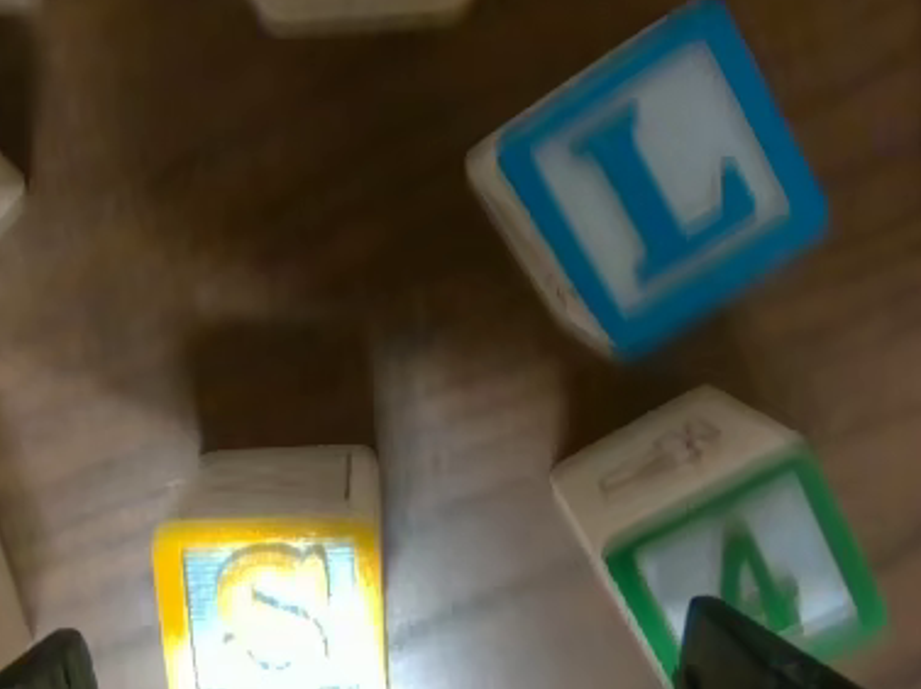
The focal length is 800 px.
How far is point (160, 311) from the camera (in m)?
0.126
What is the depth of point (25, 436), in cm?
13.1
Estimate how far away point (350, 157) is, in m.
0.121
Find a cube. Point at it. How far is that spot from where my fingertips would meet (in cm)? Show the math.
Where the fingertips would meet: at (364, 688), depth ≈ 9.5 cm
Cube: at (643, 182), depth ≈ 9.1 cm
Forward = object depth − fingertip depth = 9.1 − 9.5 = -0.4 cm
Right of the fingertips ≈ 3.2 cm
Down from the fingertips ≈ -6.0 cm
Straight-line distance = √(forward² + right² + down²) = √((-0.4)² + 3.2² + (-6.0)²) = 6.8 cm
